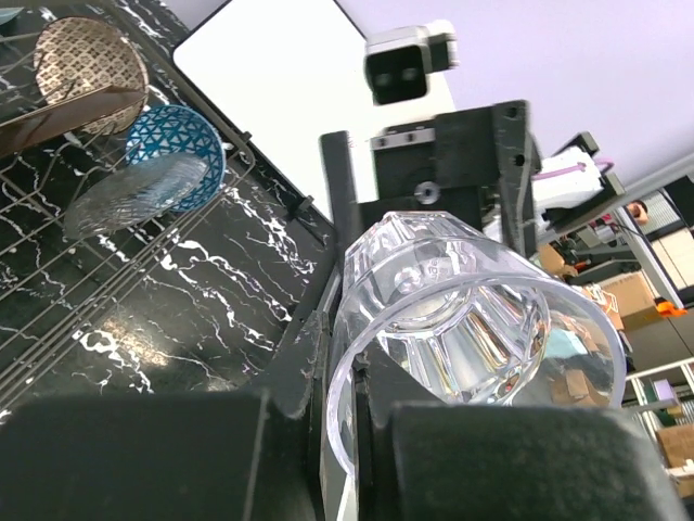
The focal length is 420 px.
Input: I'd like the distance from the camera to point (13, 282). Give it in m.
Output: 0.380
Input: What's the distance to point (269, 299) from the camera position, in m?
Output: 0.600
Input: Which is the more faraway one, point (20, 314) or point (106, 307)?
Output: point (106, 307)
Input: Estimate the camera's range to point (504, 38). Give it in m.
Output: 0.742
Input: Give the depth of point (188, 83) relative to the camera. Give it in m.
Output: 0.669
Input: Tell me if point (402, 176) is nearer to the camera than 0.7 m. Reply YES or NO.
Output: YES
Input: How far is point (106, 307) located from point (504, 38), in m?
Output: 0.755
